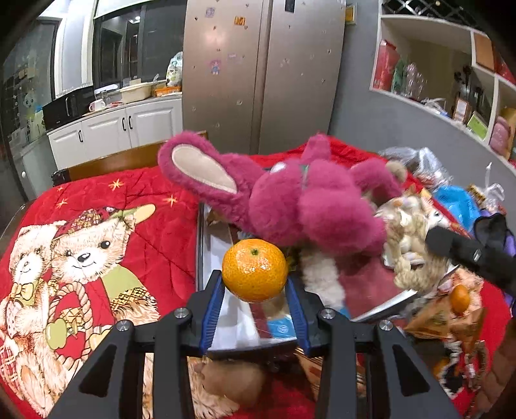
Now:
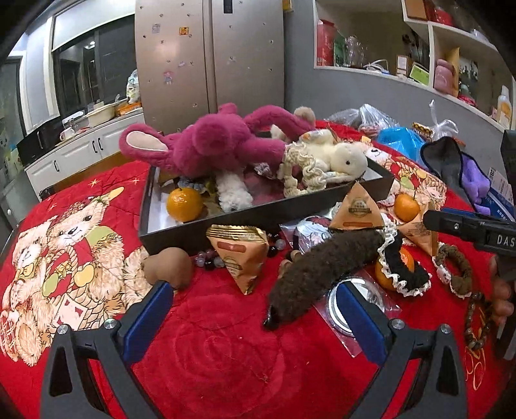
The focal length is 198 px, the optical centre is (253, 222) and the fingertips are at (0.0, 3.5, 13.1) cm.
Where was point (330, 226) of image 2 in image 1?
[407, 329]
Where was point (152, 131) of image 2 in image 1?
[212, 151]
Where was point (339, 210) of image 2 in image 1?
[420, 314]
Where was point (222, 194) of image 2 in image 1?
[310, 284]
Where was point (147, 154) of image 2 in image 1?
[205, 190]
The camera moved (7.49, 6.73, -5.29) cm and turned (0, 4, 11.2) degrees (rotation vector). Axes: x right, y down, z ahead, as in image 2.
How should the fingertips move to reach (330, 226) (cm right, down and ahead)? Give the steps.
In image 1: (407, 329)
Lens distortion: too large to triangulate
Estimated depth ≈ 18.3 cm
Right of the camera ≈ 7.4 cm
Down from the camera ≈ 0.4 cm
From the fingertips = (right, down, depth) − fingertips = (7.4, 0.4, 18.3) − (0.0, 3.5, 13.1) = (7.4, -3.1, 5.2) cm
Between the fingers? no
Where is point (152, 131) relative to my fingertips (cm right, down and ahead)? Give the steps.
In image 1: (212, 151)
Lens distortion: too large to triangulate
Estimated depth ≈ 21.5 cm
Right of the camera ≈ -13.3 cm
Down from the camera ≈ -11.9 cm
From the fingertips = (right, down, depth) − fingertips = (-13.3, -11.9, 21.5) − (0.0, 3.5, 13.1) = (-13.3, -15.4, 8.4) cm
Between the fingers? no
